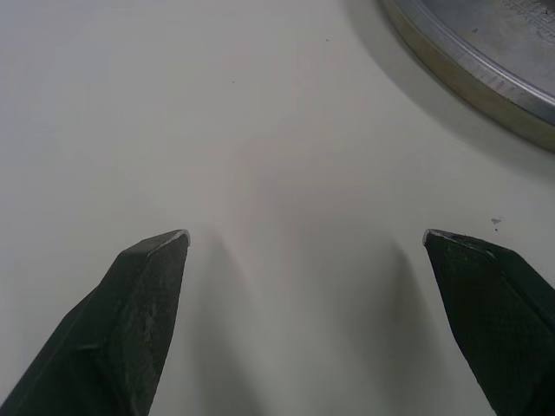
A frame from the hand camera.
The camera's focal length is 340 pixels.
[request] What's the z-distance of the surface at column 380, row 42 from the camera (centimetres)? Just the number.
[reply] 15.6
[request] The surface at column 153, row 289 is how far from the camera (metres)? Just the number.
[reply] 0.073
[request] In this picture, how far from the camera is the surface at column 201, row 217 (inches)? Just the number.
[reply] 5.3
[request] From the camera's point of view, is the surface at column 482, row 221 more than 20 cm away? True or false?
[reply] False
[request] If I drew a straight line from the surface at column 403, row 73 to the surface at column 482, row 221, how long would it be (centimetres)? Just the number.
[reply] 7.2
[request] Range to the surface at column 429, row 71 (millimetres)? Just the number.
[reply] 141
